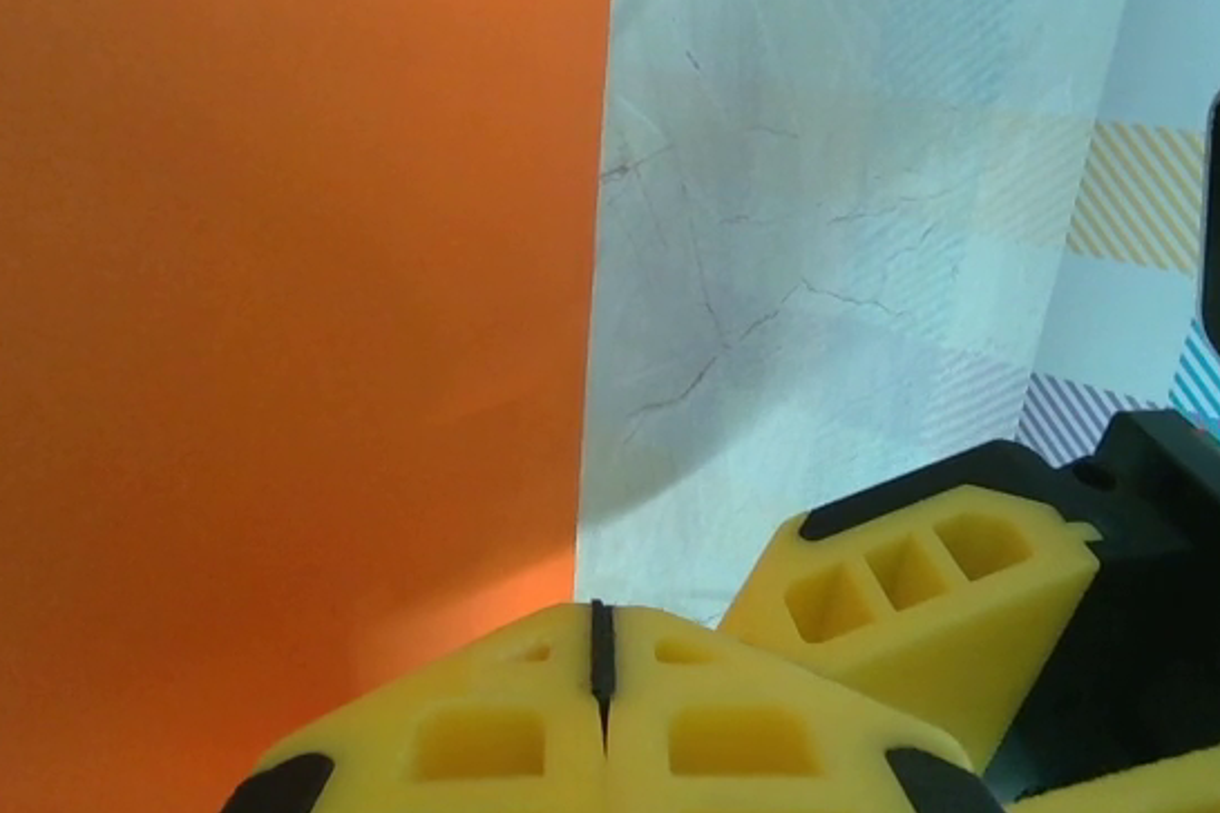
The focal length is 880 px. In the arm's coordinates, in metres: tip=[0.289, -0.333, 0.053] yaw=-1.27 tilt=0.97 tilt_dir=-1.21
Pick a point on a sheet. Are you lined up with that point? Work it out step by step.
Sheet: at (231, 231)
Spot straight below the gripper: (383, 545)
Error right in the image ≈ -0.013 m
Error up in the image ≈ 0.045 m
Image right, in the arm's axes = (cos(yaw), sin(yaw)) = (cos(-1.27), sin(-1.27)) = (0.296, -0.955)
Image up, in the arm's axes = (-sin(yaw), cos(yaw)) = (0.955, 0.296)
Move = error right · image right + error up · image up = -0.013 · (0.296, -0.955) + 0.045 · (0.955, 0.296) = (0.039, 0.026) m
New position = tip + move = (0.289, -0.333) + (0.039, 0.026) = (0.328, -0.307) m
Length of the move = √(0.039² + 0.026²) = 0.047 m
Lined up (within 0.02 m)? 0.047 ≥ 0.02, so no
